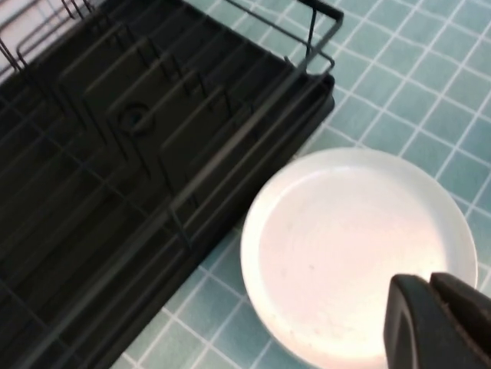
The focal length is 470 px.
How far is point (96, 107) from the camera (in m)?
0.50
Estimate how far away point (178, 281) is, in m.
0.40
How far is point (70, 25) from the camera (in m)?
0.56
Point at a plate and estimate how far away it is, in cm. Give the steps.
Location: (345, 246)
Edge pixels: (267, 329), (431, 178)
Size in pixels = sqrt((431 - 267)^2 + (329 - 178)^2) = 223 px
Real size: about 19.1 cm
Distance from the camera = focal length * real size / size in pixels = 470 * 19.1 / 223 = 40.3 cm
